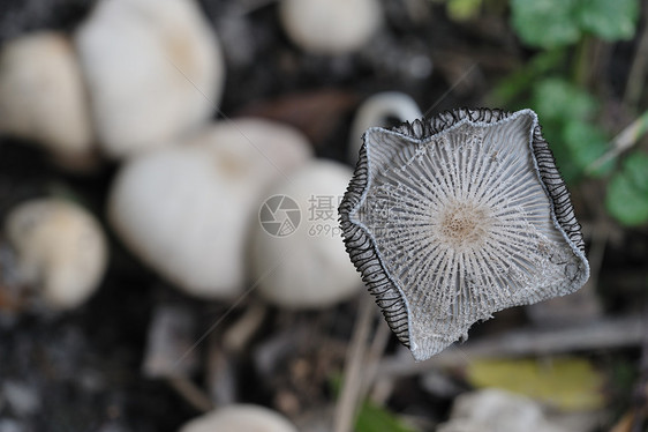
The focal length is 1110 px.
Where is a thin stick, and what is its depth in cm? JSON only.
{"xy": [528, 344], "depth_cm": 22.4}
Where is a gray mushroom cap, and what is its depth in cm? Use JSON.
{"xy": [459, 224], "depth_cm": 14.4}
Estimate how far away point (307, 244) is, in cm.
21.6
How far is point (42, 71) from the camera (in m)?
0.226
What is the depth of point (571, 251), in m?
0.146
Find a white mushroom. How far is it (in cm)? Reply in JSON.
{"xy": [201, 202], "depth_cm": 22.3}
